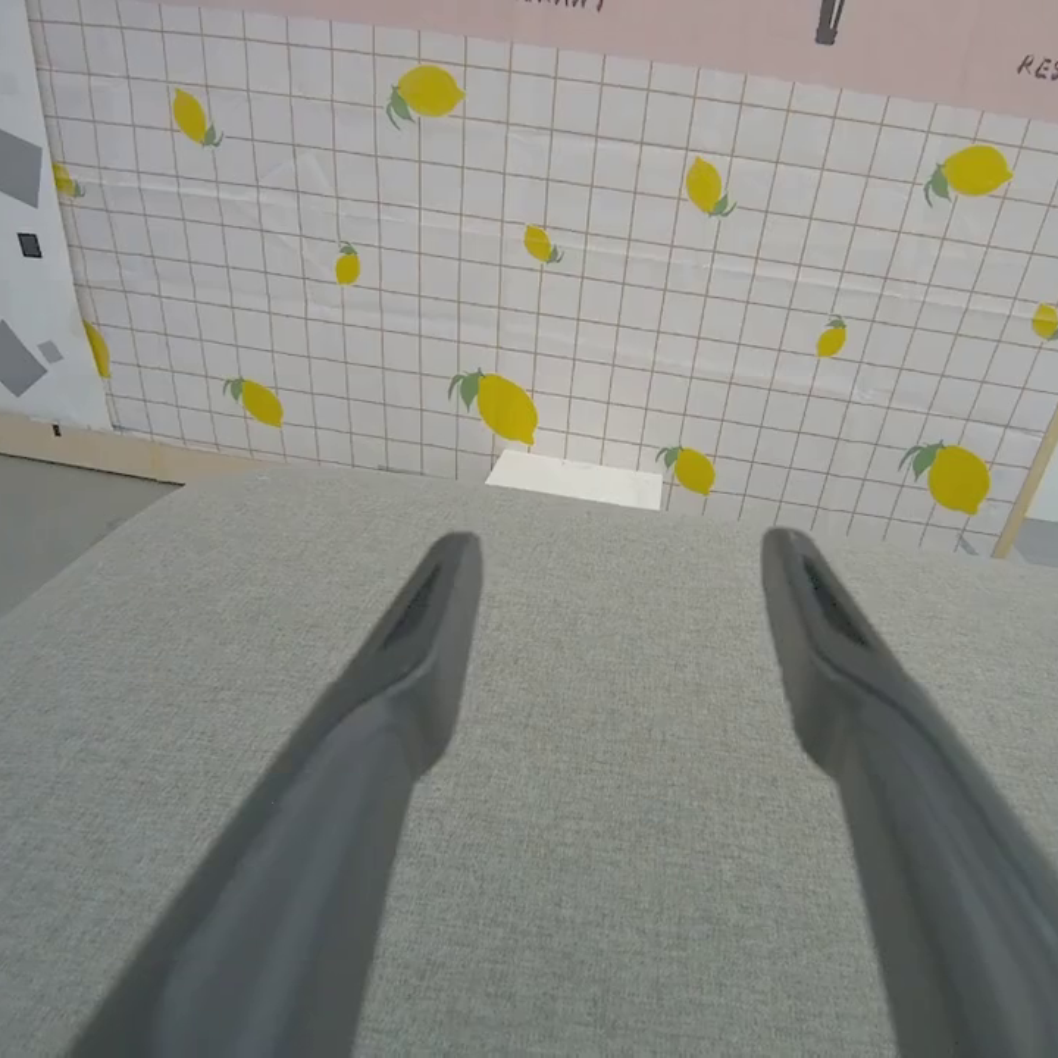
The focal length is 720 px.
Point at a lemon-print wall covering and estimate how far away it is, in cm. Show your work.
Position in the image: (729, 281)
Opposite edges: (544, 453), (601, 54)
Apparent size = √((601 − 544)² + (453 − 54)²) = 403 px
Real size ≈ 46.8 cm
Depth = focal length × real size / apparent size = 720 × 46.8 / 403 = 83.6 cm
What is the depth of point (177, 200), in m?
0.869
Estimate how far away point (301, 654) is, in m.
0.303
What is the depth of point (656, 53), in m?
0.742
